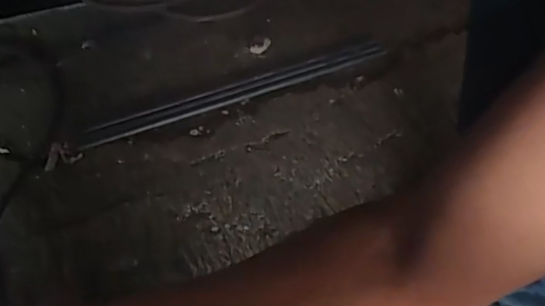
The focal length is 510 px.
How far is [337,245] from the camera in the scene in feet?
1.11

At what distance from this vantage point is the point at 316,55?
83.4cm

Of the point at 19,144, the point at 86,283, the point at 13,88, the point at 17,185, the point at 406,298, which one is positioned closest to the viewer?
the point at 406,298

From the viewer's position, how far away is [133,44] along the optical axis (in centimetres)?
90.1

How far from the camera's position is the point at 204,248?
60.0 centimetres

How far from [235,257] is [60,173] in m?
0.27

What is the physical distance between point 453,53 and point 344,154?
281mm

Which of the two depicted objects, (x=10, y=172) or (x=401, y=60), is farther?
(x=401, y=60)

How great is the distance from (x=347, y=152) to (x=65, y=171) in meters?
0.38

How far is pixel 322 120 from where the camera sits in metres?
0.73

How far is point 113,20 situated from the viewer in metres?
0.91

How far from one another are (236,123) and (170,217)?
0.18 metres

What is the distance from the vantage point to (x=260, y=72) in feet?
2.67

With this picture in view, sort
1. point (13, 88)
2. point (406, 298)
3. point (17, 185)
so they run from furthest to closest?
point (13, 88)
point (17, 185)
point (406, 298)

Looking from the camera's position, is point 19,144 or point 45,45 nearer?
point 19,144

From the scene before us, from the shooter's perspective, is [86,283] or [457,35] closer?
[86,283]

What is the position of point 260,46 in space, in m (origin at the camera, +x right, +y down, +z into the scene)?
(-0.021, -0.177, 0.842)

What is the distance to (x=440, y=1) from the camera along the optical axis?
954 millimetres

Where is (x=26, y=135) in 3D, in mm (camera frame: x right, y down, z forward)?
(-357, -26, 732)

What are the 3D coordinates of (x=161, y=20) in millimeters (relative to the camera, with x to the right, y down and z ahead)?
(-200, -240, 911)

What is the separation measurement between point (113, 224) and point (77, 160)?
13.3 centimetres

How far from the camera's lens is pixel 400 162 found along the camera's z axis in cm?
67.8

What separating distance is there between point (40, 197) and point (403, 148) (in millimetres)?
484
